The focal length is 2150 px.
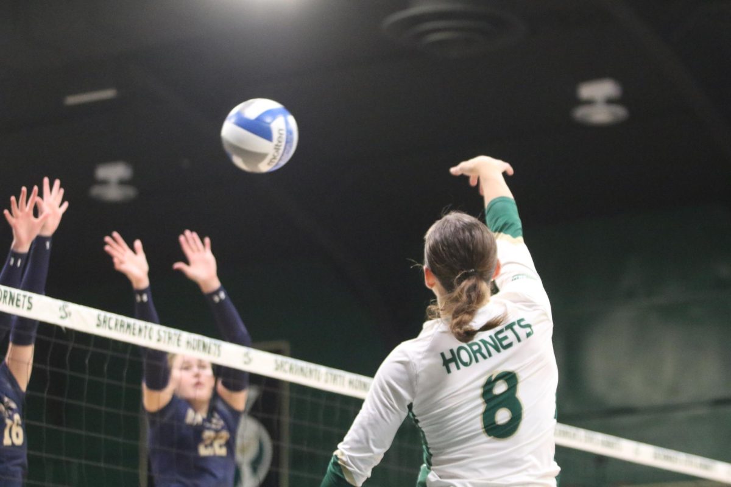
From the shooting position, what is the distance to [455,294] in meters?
5.29

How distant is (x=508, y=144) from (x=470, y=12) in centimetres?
741

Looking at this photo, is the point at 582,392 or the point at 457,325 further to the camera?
the point at 582,392

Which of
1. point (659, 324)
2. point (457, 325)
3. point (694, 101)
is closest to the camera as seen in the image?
point (457, 325)

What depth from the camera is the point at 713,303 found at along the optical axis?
23.8 m

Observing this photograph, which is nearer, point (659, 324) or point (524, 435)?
point (524, 435)

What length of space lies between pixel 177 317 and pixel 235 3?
12140 mm

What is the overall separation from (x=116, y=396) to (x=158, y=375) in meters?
17.0

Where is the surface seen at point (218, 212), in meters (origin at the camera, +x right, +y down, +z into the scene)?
(-1.82, -0.38, 26.73)

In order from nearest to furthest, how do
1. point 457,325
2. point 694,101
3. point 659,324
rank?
point 457,325 → point 694,101 → point 659,324

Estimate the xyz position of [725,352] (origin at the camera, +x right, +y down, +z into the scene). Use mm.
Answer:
(3900, 1184, 23307)

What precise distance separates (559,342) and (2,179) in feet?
22.2

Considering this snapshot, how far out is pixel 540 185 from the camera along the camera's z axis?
81.3 ft

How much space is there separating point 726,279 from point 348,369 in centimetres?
595

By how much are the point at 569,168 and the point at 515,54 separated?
425 centimetres

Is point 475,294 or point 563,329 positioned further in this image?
point 563,329

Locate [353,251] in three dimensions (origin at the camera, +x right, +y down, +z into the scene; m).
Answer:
(-0.15, 0.09, 26.61)

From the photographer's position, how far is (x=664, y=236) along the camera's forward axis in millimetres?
24721

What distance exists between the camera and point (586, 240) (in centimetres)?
2566

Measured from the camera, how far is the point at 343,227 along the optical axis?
25987mm

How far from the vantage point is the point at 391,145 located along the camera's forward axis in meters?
23.8

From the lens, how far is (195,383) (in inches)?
523

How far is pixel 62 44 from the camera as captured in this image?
60.7 ft
